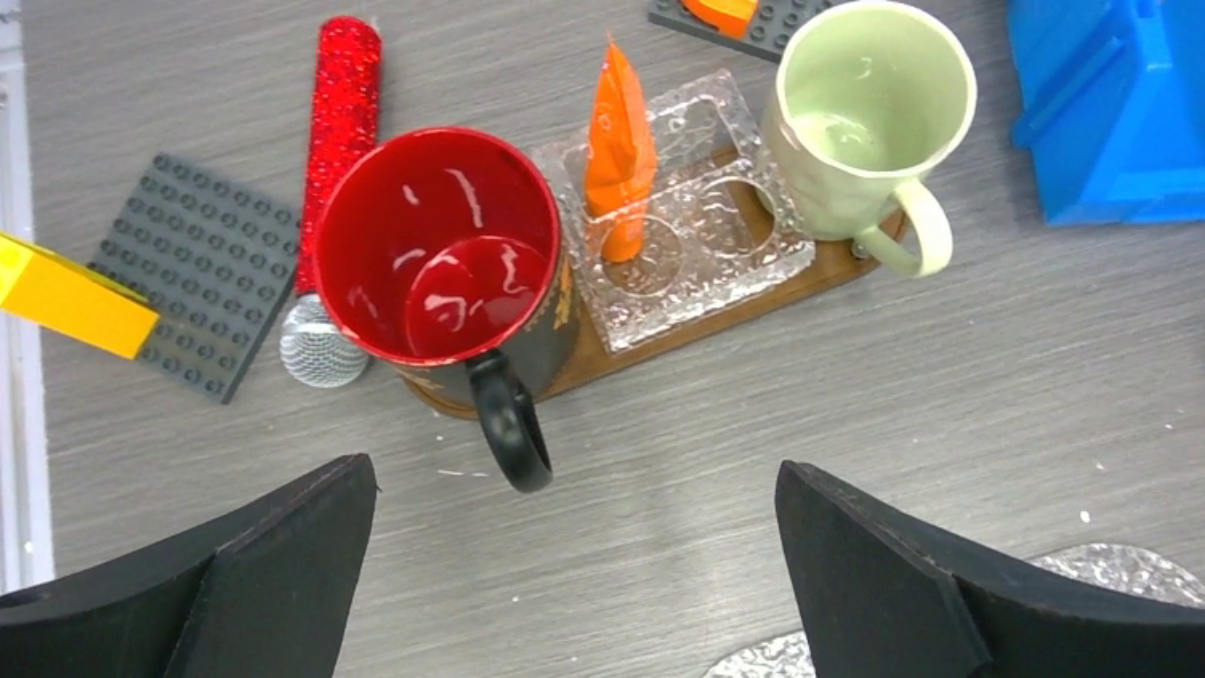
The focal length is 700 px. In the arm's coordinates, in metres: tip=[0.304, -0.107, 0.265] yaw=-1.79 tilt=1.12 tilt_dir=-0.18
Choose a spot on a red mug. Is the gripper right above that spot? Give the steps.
Red mug: pixel (446, 289)
Going straight down, the gripper lands at: (608, 526)
Error right in the image ≈ -0.088 m
Error up in the image ≈ 0.128 m
Image right, in the arm's axes = (cos(yaw), sin(yaw)) = (cos(-1.79), sin(-1.79)) = (-0.217, -0.976)
Image up, in the arm's axes = (-sin(yaw), cos(yaw)) = (0.976, -0.217)
Move = error right * image right + error up * image up = -0.088 * (-0.217, -0.976) + 0.128 * (0.976, -0.217) = (0.144, 0.058) m
New position = tip + move = (0.304, -0.107) + (0.144, 0.058) = (0.448, -0.049) m
Distance to move = sqrt(0.144^2 + 0.058^2) = 0.155 m
Lined up (within 0.02 m)? 0.155 >= 0.02, so no
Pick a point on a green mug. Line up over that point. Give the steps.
Green mug: pixel (870, 111)
Going straight down, the gripper lands at: (608, 526)
Error right in the image ≈ 0.146 m
Error up in the image ≈ 0.218 m
Image right, in the arm's axes = (cos(yaw), sin(yaw)) = (cos(-1.79), sin(-1.79)) = (-0.217, -0.976)
Image up, in the arm's axes = (-sin(yaw), cos(yaw)) = (0.976, -0.217)
Move = error right * image right + error up * image up = 0.146 * (-0.217, -0.976) + 0.218 * (0.976, -0.217) = (0.181, -0.190) m
New position = tip + move = (0.304, -0.107) + (0.181, -0.190) = (0.485, -0.297) m
Distance to move = sqrt(0.181^2 + (-0.190)^2) = 0.262 m
Already lined up (within 0.02 m)? 0.262 >= 0.02, so no
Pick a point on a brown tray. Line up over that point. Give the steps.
Brown tray: pixel (837, 268)
Going straight down, the gripper lands at: (608, 526)
Error right in the image ≈ 0.129 m
Error up in the image ≈ 0.138 m
Image right, in the arm's axes = (cos(yaw), sin(yaw)) = (cos(-1.79), sin(-1.79)) = (-0.217, -0.976)
Image up, in the arm's axes = (-sin(yaw), cos(yaw)) = (0.976, -0.217)
Move = error right * image right + error up * image up = 0.129 * (-0.217, -0.976) + 0.138 * (0.976, -0.217) = (0.107, -0.156) m
New position = tip + move = (0.304, -0.107) + (0.107, -0.156) = (0.411, -0.263) m
Distance to move = sqrt(0.107^2 + (-0.156)^2) = 0.189 m
Already lined up (within 0.02 m)? 0.189 >= 0.02, so no
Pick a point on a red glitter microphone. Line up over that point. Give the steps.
Red glitter microphone: pixel (351, 44)
Going straight down, the gripper lands at: (608, 526)
Error right in the image ≈ -0.155 m
Error up in the image ≈ 0.290 m
Image right, in the arm's axes = (cos(yaw), sin(yaw)) = (cos(-1.79), sin(-1.79)) = (-0.217, -0.976)
Image up, in the arm's axes = (-sin(yaw), cos(yaw)) = (0.976, -0.217)
Move = error right * image right + error up * image up = -0.155 * (-0.217, -0.976) + 0.290 * (0.976, -0.217) = (0.317, 0.088) m
New position = tip + move = (0.304, -0.107) + (0.317, 0.088) = (0.621, -0.019) m
Distance to move = sqrt(0.317^2 + 0.088^2) = 0.329 m
Already lined up (within 0.02 m)? 0.329 >= 0.02, so no
